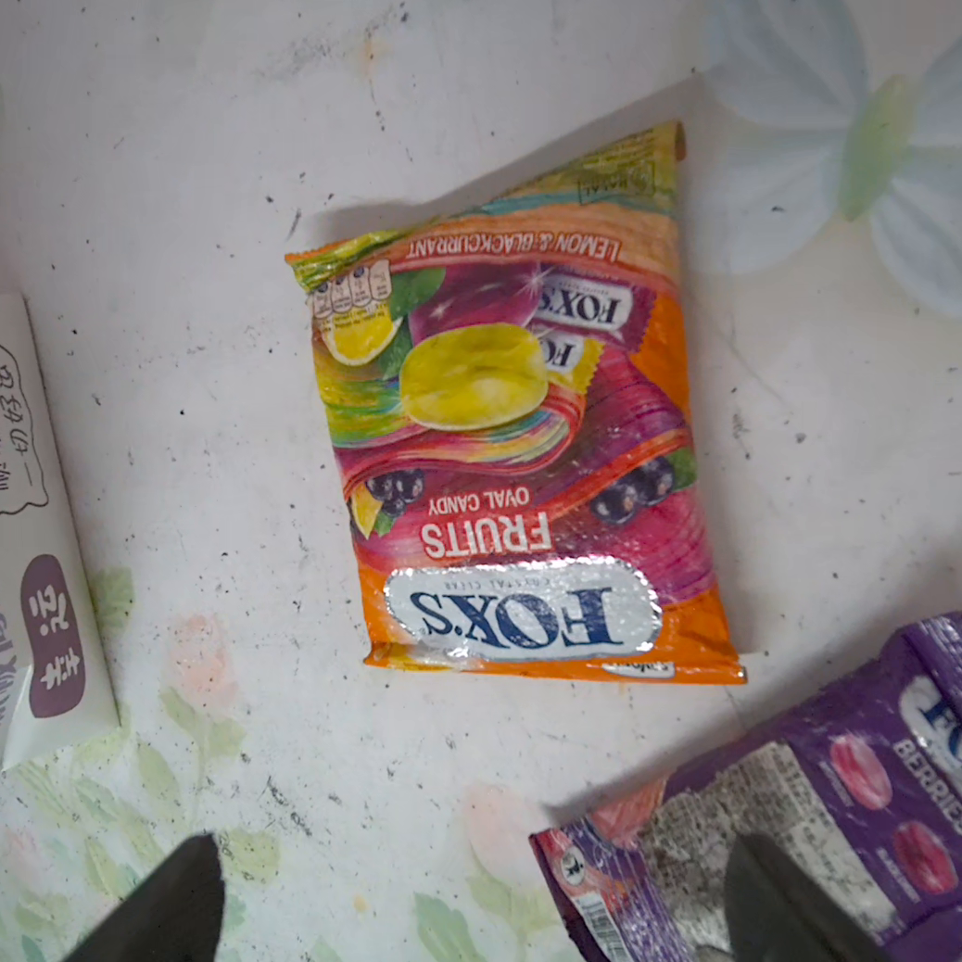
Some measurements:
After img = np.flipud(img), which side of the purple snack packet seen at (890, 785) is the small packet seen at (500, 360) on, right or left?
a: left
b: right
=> a: left
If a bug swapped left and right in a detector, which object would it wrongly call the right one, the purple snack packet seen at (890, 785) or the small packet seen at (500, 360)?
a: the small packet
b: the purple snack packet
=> a: the small packet
